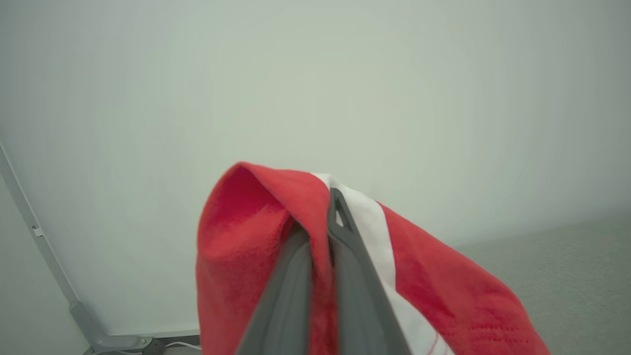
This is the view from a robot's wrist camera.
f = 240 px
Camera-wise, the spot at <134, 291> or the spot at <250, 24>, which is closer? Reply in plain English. The spot at <250, 24> is in front.
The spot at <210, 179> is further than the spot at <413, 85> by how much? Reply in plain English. It's 8.2 centimetres farther away.
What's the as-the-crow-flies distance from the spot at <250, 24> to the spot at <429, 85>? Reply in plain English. Roughly 36.2 centimetres in a straight line.
